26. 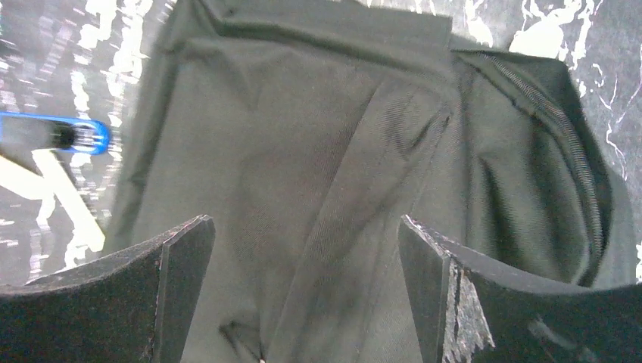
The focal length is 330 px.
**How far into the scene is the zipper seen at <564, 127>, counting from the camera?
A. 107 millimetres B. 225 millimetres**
B. 225 millimetres

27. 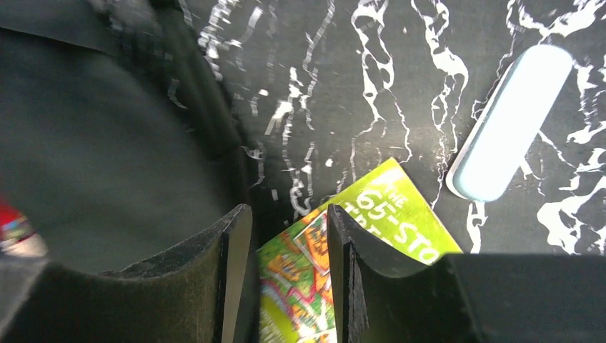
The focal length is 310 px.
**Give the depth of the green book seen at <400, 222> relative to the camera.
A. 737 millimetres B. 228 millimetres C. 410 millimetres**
B. 228 millimetres

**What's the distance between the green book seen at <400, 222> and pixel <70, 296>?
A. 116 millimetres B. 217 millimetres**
B. 217 millimetres

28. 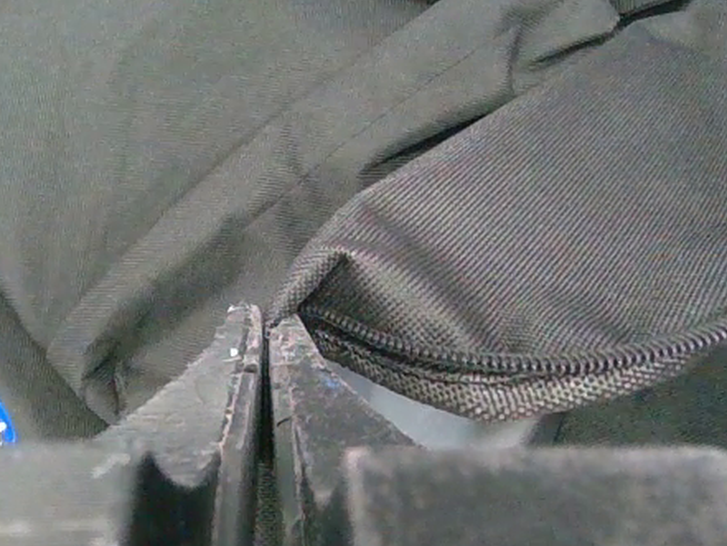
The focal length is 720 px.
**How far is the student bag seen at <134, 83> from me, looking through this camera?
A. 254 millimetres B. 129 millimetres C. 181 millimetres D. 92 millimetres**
A. 254 millimetres

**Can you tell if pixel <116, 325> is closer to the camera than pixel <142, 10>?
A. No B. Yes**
B. Yes

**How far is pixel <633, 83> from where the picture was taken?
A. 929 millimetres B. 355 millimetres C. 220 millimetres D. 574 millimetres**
C. 220 millimetres

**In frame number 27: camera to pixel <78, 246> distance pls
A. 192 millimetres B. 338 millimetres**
A. 192 millimetres

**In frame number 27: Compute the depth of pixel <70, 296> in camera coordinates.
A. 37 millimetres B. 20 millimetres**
A. 37 millimetres

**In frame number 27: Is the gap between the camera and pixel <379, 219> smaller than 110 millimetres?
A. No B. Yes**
A. No

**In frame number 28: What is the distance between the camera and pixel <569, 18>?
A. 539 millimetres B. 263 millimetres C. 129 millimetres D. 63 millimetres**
B. 263 millimetres

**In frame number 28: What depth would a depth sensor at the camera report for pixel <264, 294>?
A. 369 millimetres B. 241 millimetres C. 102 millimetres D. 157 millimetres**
B. 241 millimetres

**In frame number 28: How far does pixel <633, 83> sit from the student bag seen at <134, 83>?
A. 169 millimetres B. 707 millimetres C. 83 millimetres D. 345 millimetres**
A. 169 millimetres

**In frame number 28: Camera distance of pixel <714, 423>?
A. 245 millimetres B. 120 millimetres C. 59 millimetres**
A. 245 millimetres

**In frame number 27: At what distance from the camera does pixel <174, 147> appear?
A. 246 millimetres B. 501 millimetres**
A. 246 millimetres

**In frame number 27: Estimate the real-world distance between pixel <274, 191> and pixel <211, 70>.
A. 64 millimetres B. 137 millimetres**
B. 137 millimetres

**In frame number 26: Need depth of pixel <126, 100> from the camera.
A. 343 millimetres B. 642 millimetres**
A. 343 millimetres

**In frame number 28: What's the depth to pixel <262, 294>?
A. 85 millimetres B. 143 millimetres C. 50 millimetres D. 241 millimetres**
D. 241 millimetres

